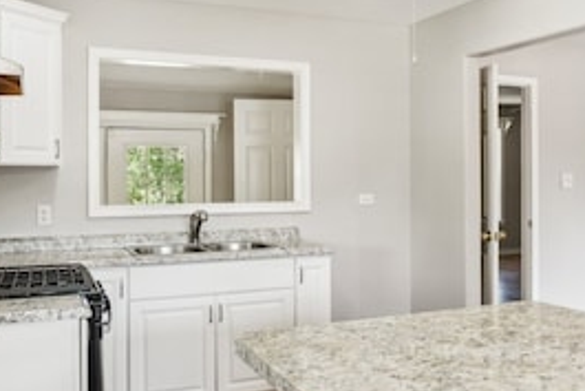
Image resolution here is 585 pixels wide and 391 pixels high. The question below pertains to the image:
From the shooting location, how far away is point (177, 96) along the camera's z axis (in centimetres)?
536

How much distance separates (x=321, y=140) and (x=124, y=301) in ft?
5.43

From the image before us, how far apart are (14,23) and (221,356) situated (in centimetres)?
199

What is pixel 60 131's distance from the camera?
13.1 feet

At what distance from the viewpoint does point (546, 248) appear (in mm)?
5334

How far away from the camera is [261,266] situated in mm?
4003

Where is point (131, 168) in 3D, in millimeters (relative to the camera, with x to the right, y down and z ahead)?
(-1117, -195, 5223)

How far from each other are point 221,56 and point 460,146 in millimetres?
1598

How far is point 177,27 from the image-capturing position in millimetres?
4373

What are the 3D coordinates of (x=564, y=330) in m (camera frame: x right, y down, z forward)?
(0.70, 0.35, 1.72)

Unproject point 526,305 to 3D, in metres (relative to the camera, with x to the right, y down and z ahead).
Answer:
(0.72, 0.34, 2.06)

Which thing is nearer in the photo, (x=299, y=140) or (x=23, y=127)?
(x=23, y=127)

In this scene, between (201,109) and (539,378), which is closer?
(539,378)

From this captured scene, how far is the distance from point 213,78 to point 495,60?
6.93 ft

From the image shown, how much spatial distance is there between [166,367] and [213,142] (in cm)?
214

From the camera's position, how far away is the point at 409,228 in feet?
16.1

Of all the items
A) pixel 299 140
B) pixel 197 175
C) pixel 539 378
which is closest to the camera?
pixel 539 378

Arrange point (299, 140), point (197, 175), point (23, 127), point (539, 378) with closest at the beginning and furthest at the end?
1. point (539, 378)
2. point (23, 127)
3. point (299, 140)
4. point (197, 175)

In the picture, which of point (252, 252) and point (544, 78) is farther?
point (544, 78)

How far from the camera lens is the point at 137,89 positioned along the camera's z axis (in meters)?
5.24

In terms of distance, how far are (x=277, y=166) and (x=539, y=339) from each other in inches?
154

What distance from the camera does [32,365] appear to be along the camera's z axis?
237 cm

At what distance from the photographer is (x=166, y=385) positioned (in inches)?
152
